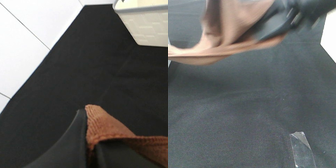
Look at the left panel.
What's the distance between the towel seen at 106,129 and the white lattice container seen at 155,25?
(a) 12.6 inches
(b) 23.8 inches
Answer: b
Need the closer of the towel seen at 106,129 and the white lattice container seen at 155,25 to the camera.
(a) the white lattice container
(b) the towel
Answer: b
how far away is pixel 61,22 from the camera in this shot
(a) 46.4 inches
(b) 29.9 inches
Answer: a
